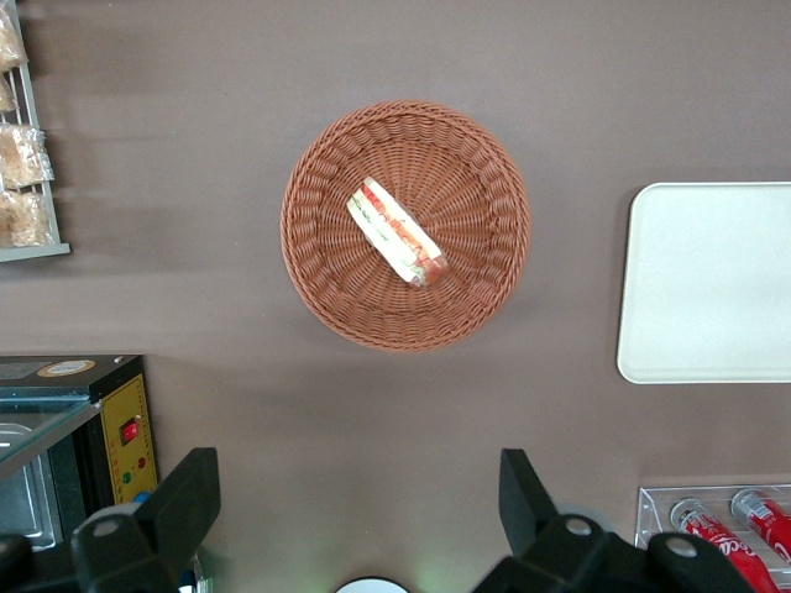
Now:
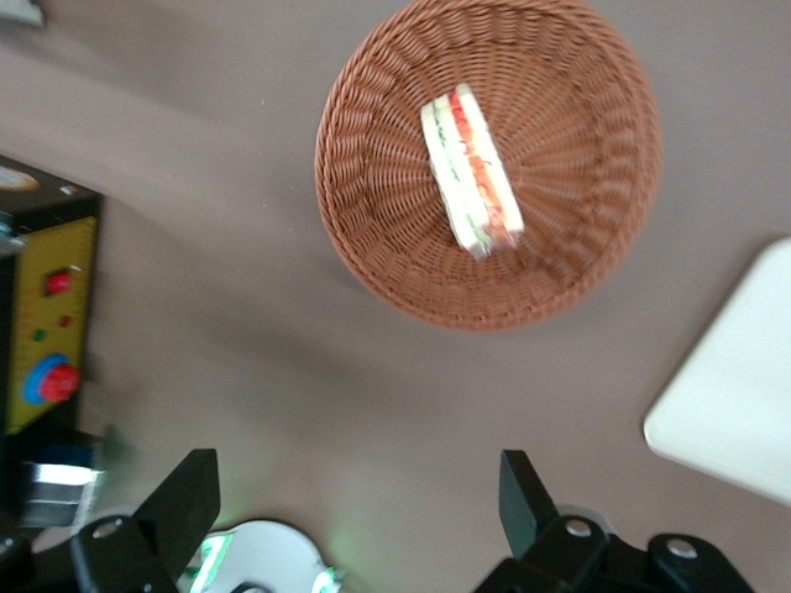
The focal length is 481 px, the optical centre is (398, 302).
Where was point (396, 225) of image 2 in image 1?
[362, 291]
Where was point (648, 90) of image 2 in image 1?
[488, 134]
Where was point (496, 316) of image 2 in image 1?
[461, 327]
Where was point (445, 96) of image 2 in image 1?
[359, 190]
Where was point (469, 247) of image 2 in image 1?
[412, 281]
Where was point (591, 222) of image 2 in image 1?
[498, 232]
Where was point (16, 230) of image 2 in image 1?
[96, 397]
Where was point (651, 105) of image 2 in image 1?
[495, 142]
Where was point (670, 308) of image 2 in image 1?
[589, 269]
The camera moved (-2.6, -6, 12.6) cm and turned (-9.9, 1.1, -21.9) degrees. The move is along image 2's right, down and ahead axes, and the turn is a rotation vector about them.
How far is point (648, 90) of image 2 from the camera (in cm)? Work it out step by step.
Same point in image 1: (488, 134)
Lens distortion: small
Corrected for the turn = (488, 134) rotated by (9.9, -1.1, 21.9) degrees = (561, 86)
Parallax in x = 561 - 648 = -87 px
Pixels from centre = 561 - 398 = 163 px
Depth = (focal length · move right - pixels from centre · move ahead) / parallax = (481 · (-2.6) - 163 · 12.6) / (-87) = (-1250.6 - 2053.8) / (-87) = -3304.4 / (-87) = 38.0 cm
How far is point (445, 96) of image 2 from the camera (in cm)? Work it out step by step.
Same point in image 1: (359, 190)
Lens distortion: small
Corrected for the turn = (359, 190) rotated by (9.9, -1.1, 21.9) degrees = (411, 91)
Parallax in x = 411 - 445 = -34 px
Pixels from centre = 411 - 398 = 13 px
Depth = (focal length · move right - pixels from centre · move ahead) / parallax = (481 · (-2.6) - 13 · 12.6) / (-34) = (-1250.6 - 163.8) / (-34) = -1414.4 / (-34) = 41.6 cm
